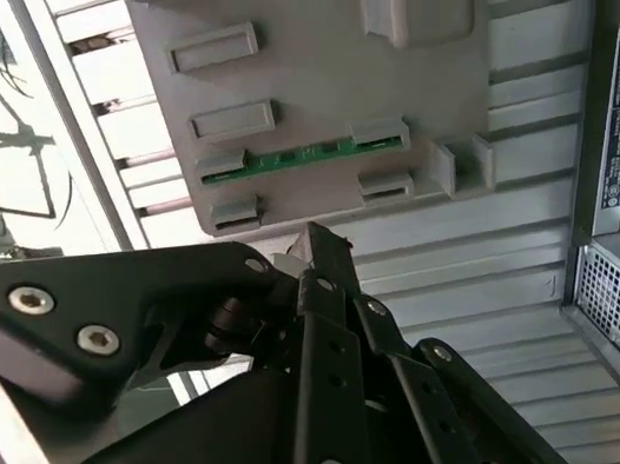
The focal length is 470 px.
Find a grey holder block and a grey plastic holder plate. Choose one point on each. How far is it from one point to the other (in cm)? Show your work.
Grey holder block: pixel (235, 41), depth ≈ 28.5 cm
Grey plastic holder plate: pixel (258, 77), depth ≈ 30.4 cm
Difference across the image ≈ 1.9 cm
Depth difference = 30.4 − 28.5 = 1.9 cm
Straight-line distance = √(difference across the image² + depth difference²) = √(1.9² + 1.9²) = 2.7 cm
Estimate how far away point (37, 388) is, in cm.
7.1
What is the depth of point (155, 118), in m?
0.325
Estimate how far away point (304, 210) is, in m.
0.353
